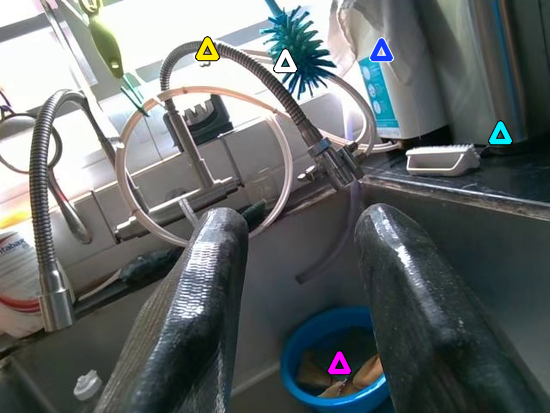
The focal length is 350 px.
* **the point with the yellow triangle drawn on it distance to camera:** 37.2 centimeters.
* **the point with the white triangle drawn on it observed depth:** 34.5 centimeters.
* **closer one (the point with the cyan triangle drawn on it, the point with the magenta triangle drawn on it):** The point with the cyan triangle drawn on it.
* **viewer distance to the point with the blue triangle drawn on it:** 40.2 centimeters.
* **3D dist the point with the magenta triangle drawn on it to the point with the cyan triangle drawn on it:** 34.0 centimeters.
